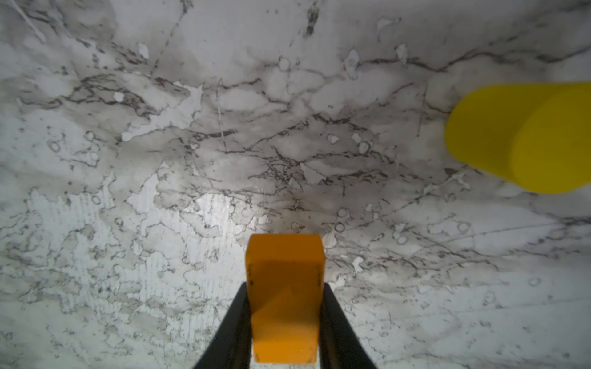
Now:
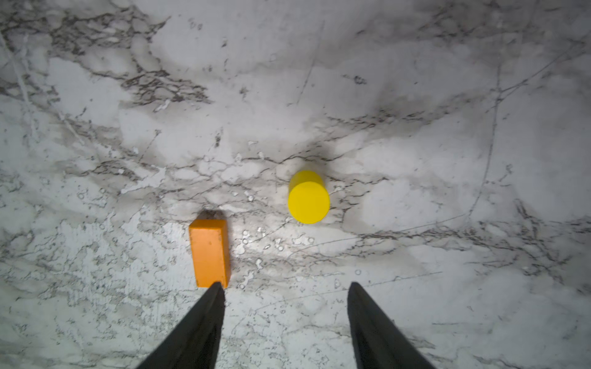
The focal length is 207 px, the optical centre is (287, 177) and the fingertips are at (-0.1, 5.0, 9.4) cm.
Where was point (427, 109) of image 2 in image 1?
out of view
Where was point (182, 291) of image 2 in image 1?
[226, 301]
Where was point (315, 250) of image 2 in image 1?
[466, 244]
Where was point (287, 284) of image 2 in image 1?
[400, 297]
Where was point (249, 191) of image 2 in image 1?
[362, 133]
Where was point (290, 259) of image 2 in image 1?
[415, 257]
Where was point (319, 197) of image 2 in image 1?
out of view
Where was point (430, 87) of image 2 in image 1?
out of view
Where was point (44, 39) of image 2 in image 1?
out of view
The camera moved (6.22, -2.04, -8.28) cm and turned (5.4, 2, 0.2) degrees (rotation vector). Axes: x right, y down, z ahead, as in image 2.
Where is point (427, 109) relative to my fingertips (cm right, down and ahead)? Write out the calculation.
Same point in image 1: out of view, so can't triangulate
Estimated depth ≈ 15.2 cm
Right of the camera ≈ 10.4 cm
Down from the camera ≈ -4.7 cm
Offset = (right, down, depth) − fingertips = (10.4, -4.7, 15.2) − (-0.1, 5.0, 9.4) = (10.5, -9.7, 5.8) cm
Between the fingers? no
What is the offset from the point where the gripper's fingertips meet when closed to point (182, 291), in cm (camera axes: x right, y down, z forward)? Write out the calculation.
Same point in image 1: (226, 301)
Lens distortion: small
Without the rotation = (226, 301) rotated by (-5.4, -2, -0.2) degrees = (214, 331)
Shift in y = 331 − 291 = 40 px
Pixels from centre = 331 − 177 = 154 px
Depth = (focal length × move down − pixels from centre × move ahead) ÷ shift = (207 × (-2.04) − 154 × (-8.28)) ÷ 40 = (-422.28 − (-1275.12)) ÷ 40 = 852.84 ÷ 40 = 21.3 cm
Right of the camera ≈ -10.8 cm
Down from the camera ≈ 11.0 cm
Offset = (right, down, depth) − fingertips = (-10.8, 11.0, 21.3) − (-0.1, 5.0, 9.4) = (-10.7, 6.0, 11.9) cm
Between the fingers? no
